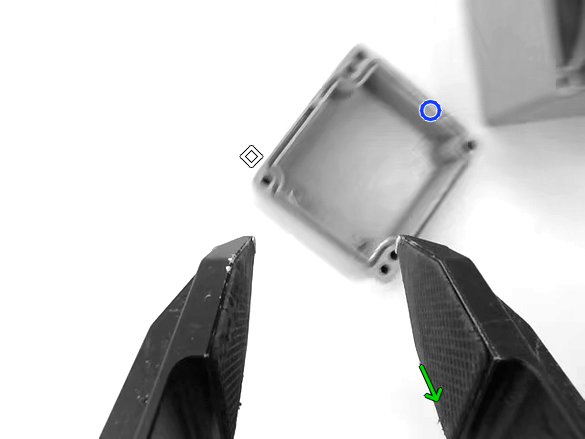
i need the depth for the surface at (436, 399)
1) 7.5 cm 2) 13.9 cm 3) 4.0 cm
1)
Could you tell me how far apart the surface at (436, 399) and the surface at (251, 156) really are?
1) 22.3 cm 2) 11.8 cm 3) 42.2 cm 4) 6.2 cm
2)
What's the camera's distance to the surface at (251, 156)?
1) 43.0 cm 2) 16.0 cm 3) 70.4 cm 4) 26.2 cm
2)
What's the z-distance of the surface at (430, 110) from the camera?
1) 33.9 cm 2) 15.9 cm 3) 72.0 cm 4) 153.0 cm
2)
